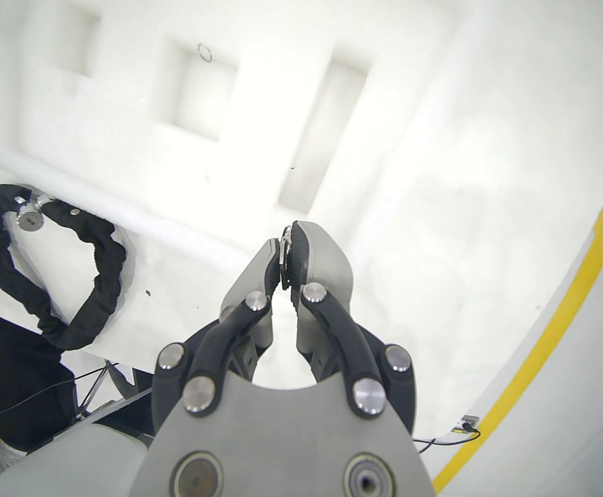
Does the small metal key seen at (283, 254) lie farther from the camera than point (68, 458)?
No
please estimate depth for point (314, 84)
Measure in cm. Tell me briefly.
Point (314, 84) sits 12.4 cm from the camera.
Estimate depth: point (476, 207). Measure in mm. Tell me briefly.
The range from the camera to point (476, 207) is 162 mm.
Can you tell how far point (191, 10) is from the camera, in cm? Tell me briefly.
In camera coordinates, point (191, 10) has a depth of 12.0 cm.
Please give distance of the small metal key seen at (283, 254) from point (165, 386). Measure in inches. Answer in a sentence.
Point (165, 386) lies at a distance from the small metal key seen at (283, 254) of about 2.7 in.
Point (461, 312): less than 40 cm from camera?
Yes
